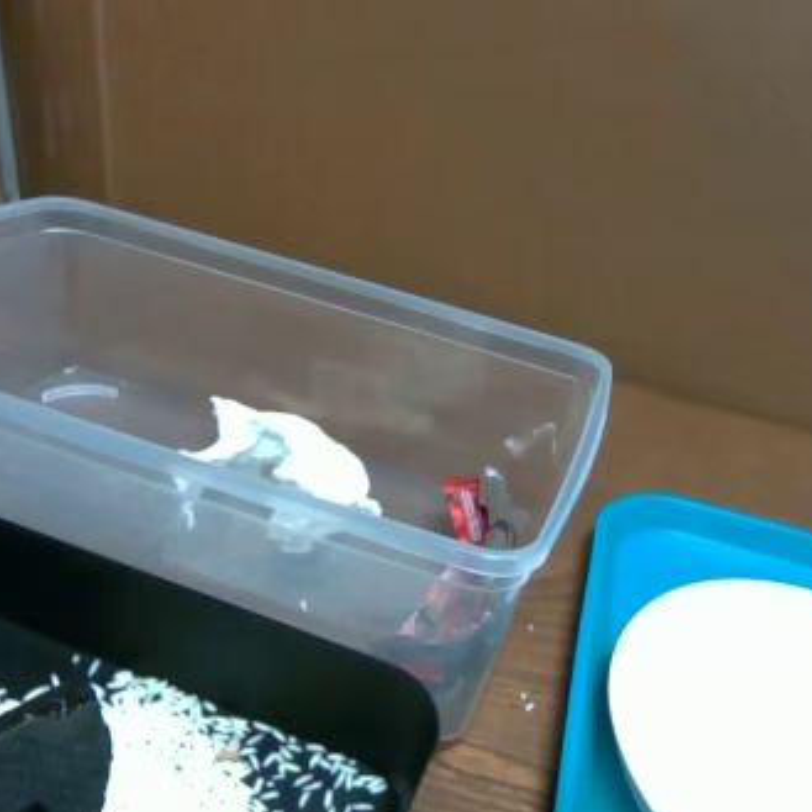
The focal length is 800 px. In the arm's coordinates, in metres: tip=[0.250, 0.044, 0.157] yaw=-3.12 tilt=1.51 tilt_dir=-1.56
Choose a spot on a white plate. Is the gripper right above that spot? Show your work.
White plate: pixel (758, 670)
Where the gripper would land: below the image
Offset right in the image ≈ 0.152 m
Offset up in the image ≈ 0.193 m
Image right, in the arm's axes = (cos(yaw), sin(yaw)) = (cos(-3.12), sin(-3.12)) = (-1.000, -0.022)
Image up, in the arm's axes = (-sin(yaw), cos(yaw)) = (0.022, -1.000)
Move = offset right * image right + offset up * image up = 0.152 * (-1.000, -0.022) + 0.193 * (0.022, -1.000) = (-0.148, -0.196) m
Target = tip + move = (0.250, 0.044) + (-0.148, -0.196) = (0.102, -0.152) m
Length of the move = sqrt((-0.148)^2 + (-0.196)^2) = 0.246 m
Lined up (within 0.02 m)? 0.246 >= 0.02, so no
